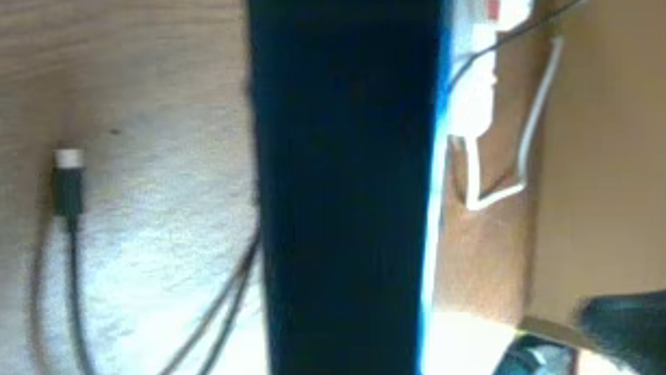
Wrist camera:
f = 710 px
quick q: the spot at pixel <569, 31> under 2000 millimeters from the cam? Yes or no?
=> Yes.
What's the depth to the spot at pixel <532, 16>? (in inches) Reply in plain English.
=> In camera coordinates, the spot at pixel <532, 16> has a depth of 33.6 inches.
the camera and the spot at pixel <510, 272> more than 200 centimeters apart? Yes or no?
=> No.
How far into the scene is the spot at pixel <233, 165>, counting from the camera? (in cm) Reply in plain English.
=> The range from the camera to the spot at pixel <233, 165> is 37.0 centimeters.
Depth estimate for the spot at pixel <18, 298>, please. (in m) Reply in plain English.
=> From where the picture was taken, the spot at pixel <18, 298> is about 0.269 meters away.
